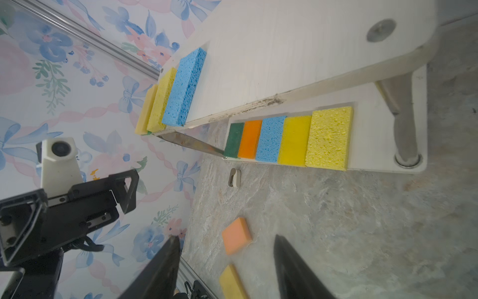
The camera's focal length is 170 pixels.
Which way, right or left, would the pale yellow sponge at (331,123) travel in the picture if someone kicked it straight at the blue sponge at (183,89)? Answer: Left
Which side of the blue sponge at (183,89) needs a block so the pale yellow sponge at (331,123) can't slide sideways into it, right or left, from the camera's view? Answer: Right
